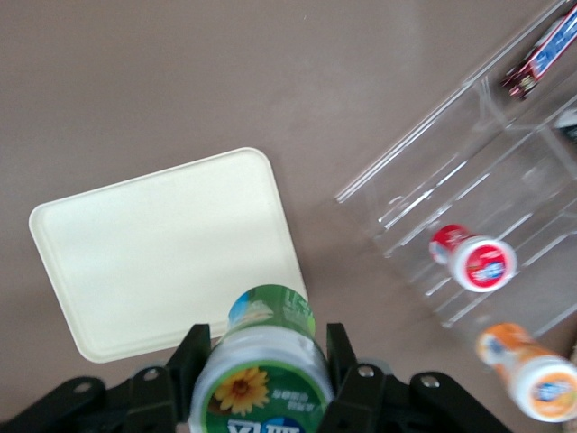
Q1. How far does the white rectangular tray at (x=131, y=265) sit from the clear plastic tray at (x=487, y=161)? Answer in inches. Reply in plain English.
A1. My estimate is 21.7 inches.

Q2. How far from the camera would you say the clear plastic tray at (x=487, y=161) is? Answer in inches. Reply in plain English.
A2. Estimated at 19.1 inches.

